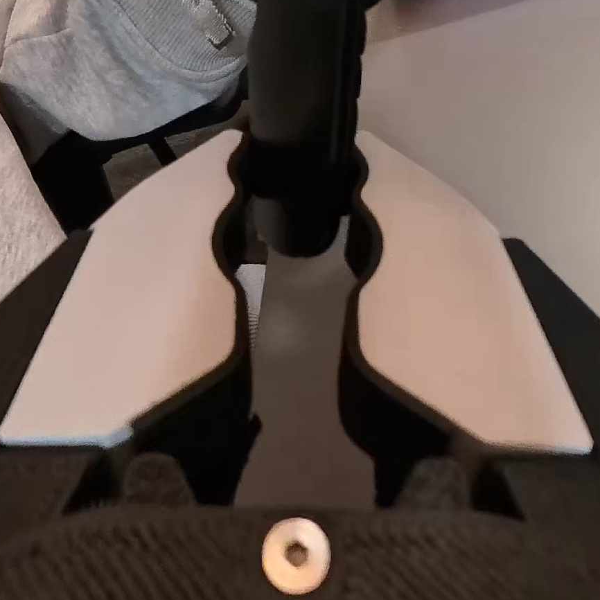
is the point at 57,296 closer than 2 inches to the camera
No
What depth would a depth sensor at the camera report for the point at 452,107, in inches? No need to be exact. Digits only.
11
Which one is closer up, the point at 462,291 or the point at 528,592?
point at 528,592
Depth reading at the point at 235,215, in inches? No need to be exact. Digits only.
4
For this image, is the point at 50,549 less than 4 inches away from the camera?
Yes
